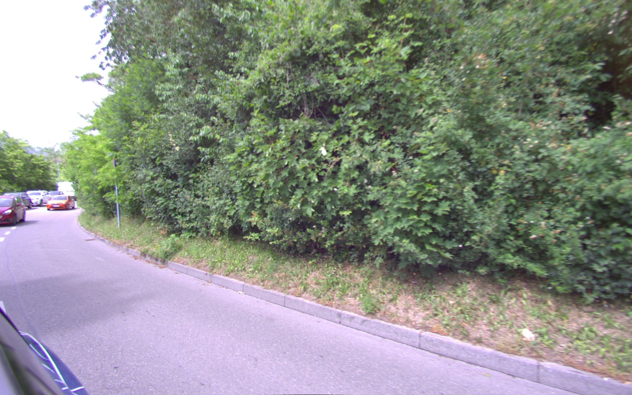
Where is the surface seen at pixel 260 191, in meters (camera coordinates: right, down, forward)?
(-0.77, -0.07, 4.99)

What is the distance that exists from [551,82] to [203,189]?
6694 mm

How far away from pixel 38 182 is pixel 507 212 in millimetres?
65874

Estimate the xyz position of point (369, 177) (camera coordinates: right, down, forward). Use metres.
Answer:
(0.76, -0.24, 4.24)

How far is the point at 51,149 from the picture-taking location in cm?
7324

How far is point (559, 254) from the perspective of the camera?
318cm

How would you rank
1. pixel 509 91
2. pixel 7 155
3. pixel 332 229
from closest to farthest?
pixel 509 91
pixel 332 229
pixel 7 155

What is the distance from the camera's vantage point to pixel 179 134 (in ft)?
26.8

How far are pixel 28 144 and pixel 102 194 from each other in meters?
48.2

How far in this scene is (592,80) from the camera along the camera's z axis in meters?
3.69

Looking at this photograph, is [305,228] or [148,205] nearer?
[305,228]

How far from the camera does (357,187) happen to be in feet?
13.3

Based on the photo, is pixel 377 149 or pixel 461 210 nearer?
pixel 461 210

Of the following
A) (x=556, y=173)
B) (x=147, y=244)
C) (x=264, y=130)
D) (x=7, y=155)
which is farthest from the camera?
(x=7, y=155)

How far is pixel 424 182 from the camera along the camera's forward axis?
11.6 ft

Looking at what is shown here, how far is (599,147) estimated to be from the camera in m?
2.89

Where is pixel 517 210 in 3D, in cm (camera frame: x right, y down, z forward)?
(196, 13, 311)

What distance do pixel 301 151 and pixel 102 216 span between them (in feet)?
52.5

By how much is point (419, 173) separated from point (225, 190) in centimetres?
417

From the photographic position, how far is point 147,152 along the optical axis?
29.2ft

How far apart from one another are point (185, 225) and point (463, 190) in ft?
21.9

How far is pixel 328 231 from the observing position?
4653 millimetres

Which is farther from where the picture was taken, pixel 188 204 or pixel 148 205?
pixel 148 205
